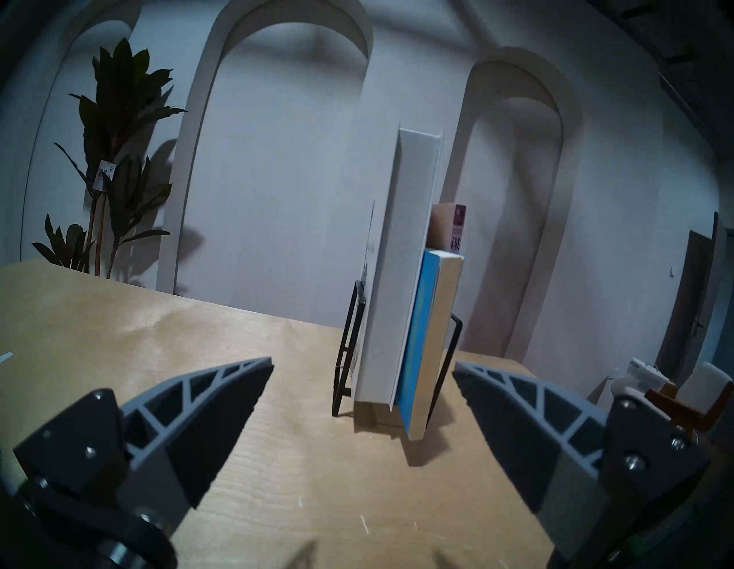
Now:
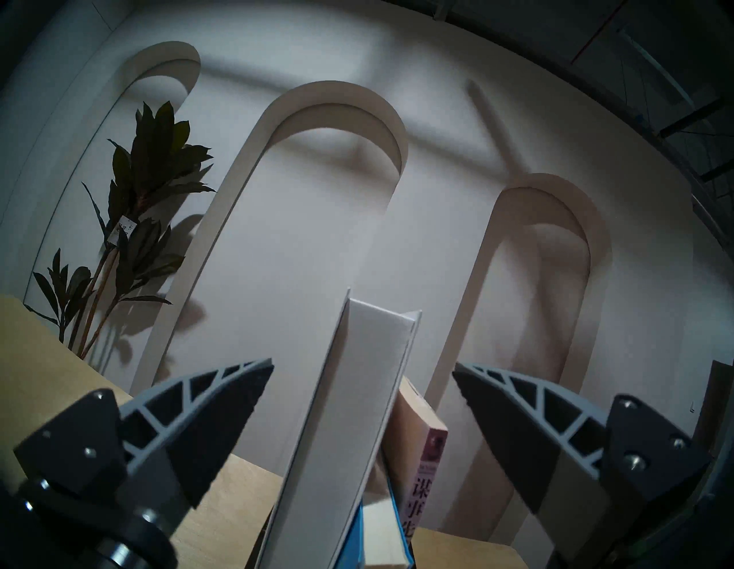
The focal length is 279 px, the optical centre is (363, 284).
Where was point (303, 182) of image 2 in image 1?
[267, 84]
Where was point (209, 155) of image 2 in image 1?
[169, 77]
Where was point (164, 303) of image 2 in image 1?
[162, 235]
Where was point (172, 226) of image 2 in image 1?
[150, 157]
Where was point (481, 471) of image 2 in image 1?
[475, 332]
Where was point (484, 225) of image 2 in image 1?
[459, 103]
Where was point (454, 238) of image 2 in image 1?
[431, 119]
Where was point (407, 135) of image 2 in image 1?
[368, 17]
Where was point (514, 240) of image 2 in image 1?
[489, 117]
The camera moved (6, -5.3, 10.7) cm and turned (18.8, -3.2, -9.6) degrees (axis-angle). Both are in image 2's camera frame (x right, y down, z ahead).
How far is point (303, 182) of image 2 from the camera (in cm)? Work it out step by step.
Same point in image 1: (267, 84)
Lens distortion: too large to triangulate
Depth ≈ 152.5 cm
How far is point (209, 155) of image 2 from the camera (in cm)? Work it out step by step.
Same point in image 1: (169, 77)
Lens distortion: too large to triangulate
Depth ≈ 127.0 cm
